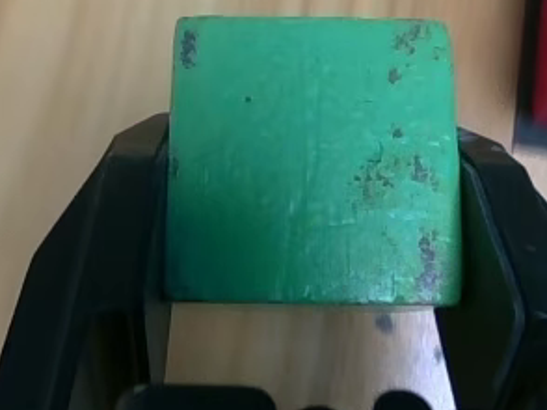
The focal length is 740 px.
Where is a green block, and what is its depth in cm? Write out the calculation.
Pixel: (313, 159)
Endpoints: (167, 157), (457, 165)
Span in the image = √((457 - 167)² + (165 - 157)²) = 290 px
Actual span ≈ 3.9 cm
Depth = focal length × actual span / span in the image = 740 × 3.9 / 290 = 10.0 cm
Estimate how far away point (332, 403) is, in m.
0.156
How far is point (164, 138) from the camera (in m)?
0.108
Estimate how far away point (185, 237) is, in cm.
9.8
